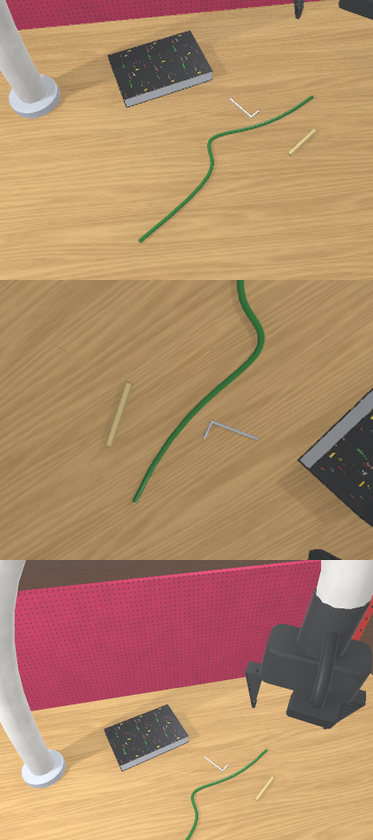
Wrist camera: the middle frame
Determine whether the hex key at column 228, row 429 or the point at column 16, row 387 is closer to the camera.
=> point at column 16, row 387
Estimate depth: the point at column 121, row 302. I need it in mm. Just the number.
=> 327
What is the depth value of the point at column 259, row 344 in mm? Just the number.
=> 361
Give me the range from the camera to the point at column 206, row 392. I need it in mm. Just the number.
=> 367
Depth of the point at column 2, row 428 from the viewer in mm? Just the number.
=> 329
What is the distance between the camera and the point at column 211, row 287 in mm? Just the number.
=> 343
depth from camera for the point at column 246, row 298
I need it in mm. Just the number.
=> 347
